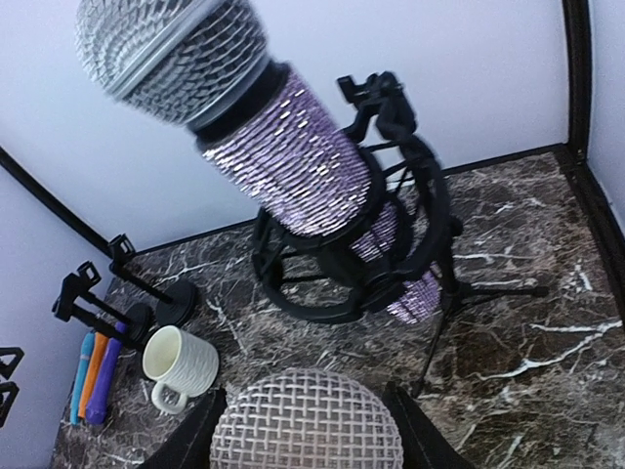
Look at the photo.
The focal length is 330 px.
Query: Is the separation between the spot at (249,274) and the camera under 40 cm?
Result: No
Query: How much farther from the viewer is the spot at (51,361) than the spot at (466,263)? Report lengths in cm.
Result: Roughly 28.1 cm farther from the camera.
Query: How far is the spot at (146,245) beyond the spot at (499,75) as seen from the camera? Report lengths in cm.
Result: It's 50.5 cm deeper.
